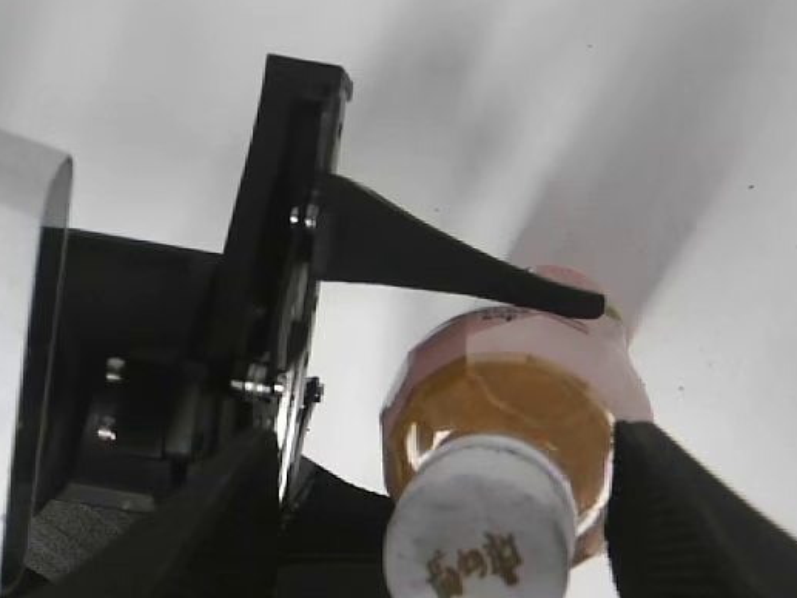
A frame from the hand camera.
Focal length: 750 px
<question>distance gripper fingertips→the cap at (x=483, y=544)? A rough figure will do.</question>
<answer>roughly 0.01 meters</answer>
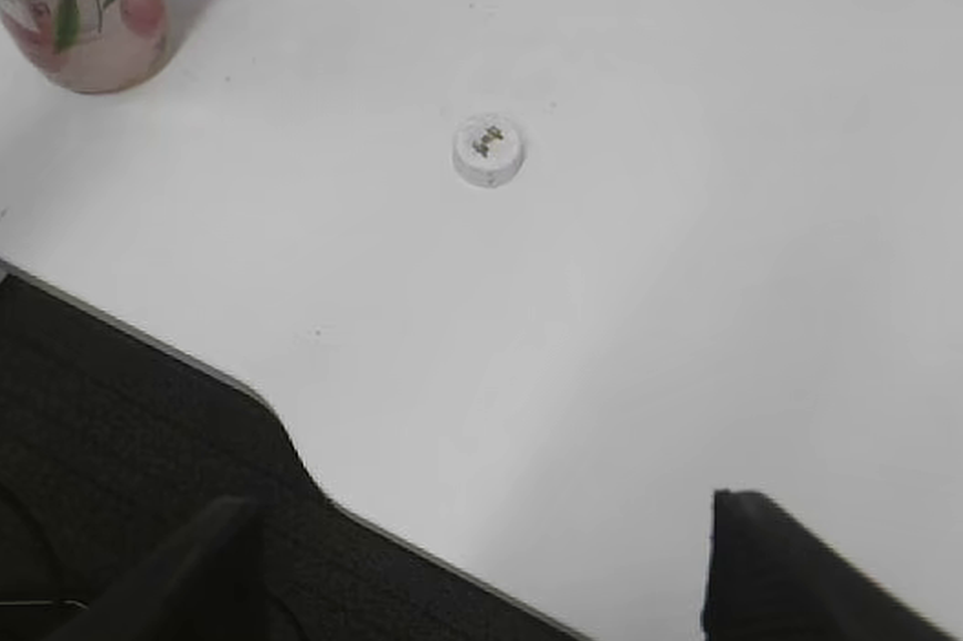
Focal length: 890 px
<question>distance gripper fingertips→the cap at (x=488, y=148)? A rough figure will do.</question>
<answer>roughly 0.29 meters</answer>
